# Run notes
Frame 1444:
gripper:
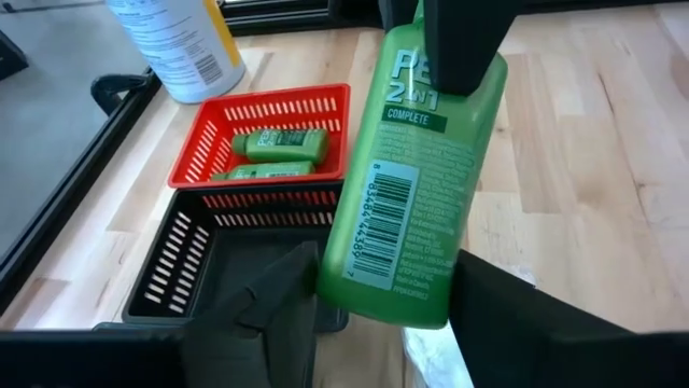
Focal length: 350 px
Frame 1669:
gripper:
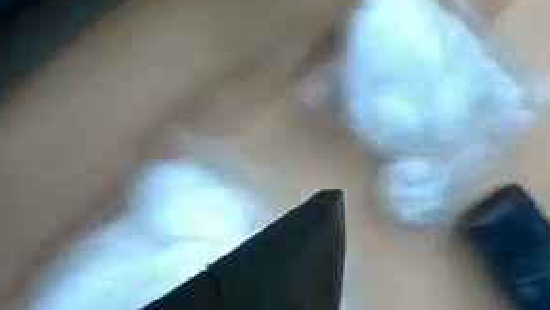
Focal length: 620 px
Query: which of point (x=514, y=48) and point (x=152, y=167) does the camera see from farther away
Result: point (x=514, y=48)
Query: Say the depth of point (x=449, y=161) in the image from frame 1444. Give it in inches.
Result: 3.4
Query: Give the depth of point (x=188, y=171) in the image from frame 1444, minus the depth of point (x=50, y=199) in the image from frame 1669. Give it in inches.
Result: 4.2
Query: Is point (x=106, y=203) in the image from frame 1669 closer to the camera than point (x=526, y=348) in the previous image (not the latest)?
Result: no
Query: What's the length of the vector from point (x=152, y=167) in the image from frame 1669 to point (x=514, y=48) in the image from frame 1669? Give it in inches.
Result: 6.8
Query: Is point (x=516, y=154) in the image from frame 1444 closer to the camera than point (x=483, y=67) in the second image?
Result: no
